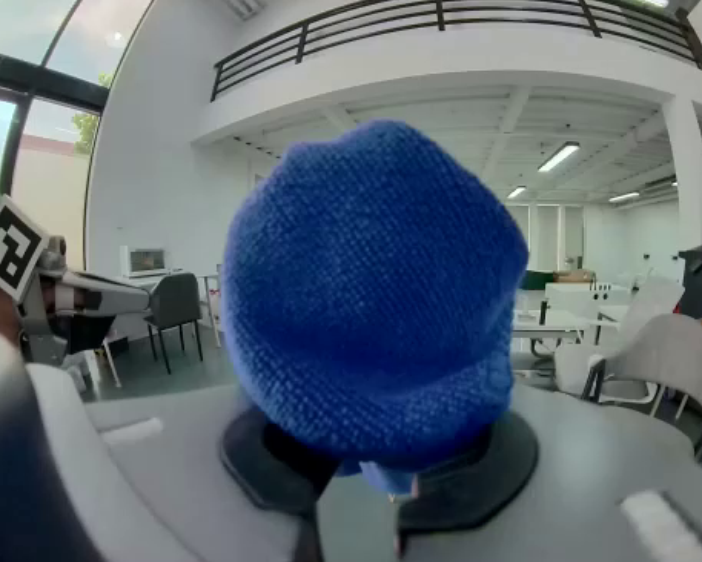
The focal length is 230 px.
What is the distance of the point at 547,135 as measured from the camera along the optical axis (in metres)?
1.812

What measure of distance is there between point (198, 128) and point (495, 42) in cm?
336.0

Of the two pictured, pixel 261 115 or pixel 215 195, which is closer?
pixel 261 115

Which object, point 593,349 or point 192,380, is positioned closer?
point 593,349

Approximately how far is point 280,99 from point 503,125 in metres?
2.457

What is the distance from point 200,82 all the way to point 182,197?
1.578 meters

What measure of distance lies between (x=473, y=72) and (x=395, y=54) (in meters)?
0.641

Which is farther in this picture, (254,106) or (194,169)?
(194,169)

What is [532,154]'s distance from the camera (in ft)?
8.982

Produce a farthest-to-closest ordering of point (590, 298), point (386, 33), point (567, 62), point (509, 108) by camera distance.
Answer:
point (590, 298)
point (509, 108)
point (386, 33)
point (567, 62)

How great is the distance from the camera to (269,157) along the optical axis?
372.6 cm

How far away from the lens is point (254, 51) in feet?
6.632

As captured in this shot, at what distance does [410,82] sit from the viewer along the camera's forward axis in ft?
4.462

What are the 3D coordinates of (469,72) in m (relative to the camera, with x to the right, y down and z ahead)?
(0.813, -1.488, 1.131)

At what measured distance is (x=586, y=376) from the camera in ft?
2.390

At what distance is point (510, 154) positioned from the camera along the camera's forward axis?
9.521 ft

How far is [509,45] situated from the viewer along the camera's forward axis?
927 millimetres

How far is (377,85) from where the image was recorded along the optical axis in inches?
56.94

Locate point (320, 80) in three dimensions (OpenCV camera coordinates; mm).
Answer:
(-327, -1713, 1590)

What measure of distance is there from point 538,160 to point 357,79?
3592 millimetres

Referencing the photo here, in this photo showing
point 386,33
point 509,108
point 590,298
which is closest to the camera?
point 386,33

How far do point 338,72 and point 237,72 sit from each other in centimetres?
178.4

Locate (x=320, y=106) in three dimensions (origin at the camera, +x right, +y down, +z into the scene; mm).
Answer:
(-334, -1592, 1805)
